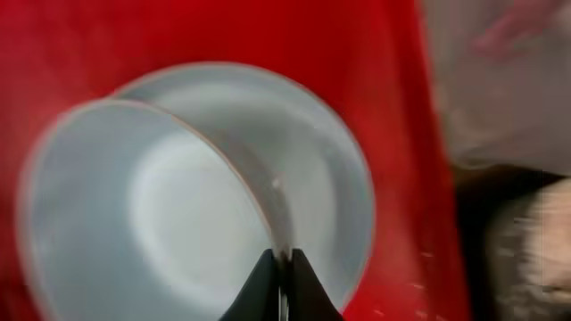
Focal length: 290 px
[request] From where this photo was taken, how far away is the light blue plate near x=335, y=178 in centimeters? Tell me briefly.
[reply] Its depth is about 18.6 centimetres.
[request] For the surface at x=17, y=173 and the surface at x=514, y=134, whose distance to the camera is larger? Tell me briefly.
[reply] I'd go with the surface at x=514, y=134.
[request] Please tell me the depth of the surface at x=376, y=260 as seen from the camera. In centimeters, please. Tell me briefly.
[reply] Depth: 21.2 centimetres.
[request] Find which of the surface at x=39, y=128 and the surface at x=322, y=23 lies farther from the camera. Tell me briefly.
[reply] The more distant is the surface at x=322, y=23.
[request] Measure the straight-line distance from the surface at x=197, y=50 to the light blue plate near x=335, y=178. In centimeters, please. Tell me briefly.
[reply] Just about 11.4 centimetres.
